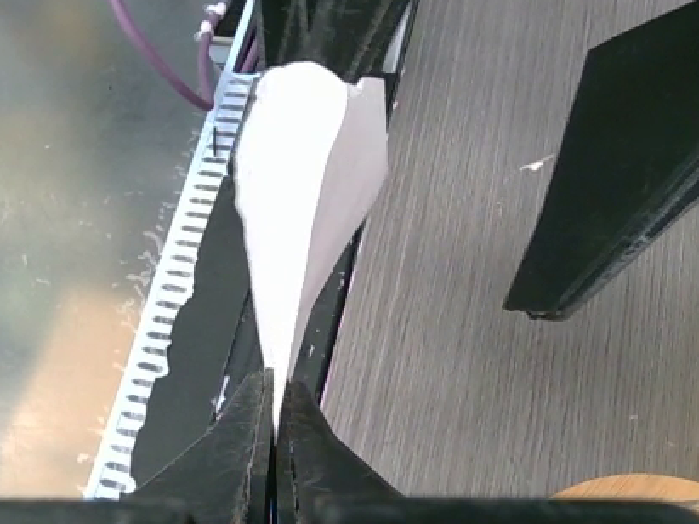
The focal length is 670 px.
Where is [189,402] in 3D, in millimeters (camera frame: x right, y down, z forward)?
(-100, 88, 405)

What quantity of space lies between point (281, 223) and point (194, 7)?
462mm

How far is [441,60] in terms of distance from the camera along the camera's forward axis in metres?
0.485

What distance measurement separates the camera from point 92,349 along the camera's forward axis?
42.6 cm

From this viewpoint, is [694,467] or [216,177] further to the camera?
[216,177]

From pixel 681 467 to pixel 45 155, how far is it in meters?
0.467

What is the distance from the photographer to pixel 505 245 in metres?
0.426

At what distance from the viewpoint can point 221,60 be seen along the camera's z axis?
50.7cm

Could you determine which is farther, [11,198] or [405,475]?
[11,198]

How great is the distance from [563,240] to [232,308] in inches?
11.35

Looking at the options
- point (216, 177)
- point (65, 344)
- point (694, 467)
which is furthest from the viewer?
point (216, 177)

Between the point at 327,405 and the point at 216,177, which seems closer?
the point at 327,405

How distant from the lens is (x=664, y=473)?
1.199 feet

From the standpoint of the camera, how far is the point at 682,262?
41.1cm

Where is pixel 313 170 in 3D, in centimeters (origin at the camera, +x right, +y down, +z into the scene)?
(-0.7, -1.7, 12.4)

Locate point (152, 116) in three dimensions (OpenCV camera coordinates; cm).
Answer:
(-14.7, -10.8, 49.3)

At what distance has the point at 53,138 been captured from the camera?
0.495 m

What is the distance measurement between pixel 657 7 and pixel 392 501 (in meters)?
0.522

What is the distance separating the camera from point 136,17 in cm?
53.3

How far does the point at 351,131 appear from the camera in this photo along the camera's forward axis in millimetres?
126

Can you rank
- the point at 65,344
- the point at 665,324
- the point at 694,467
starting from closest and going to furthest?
the point at 694,467, the point at 665,324, the point at 65,344

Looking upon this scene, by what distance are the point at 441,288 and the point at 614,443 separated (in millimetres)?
131

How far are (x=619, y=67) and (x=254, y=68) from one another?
0.378 m
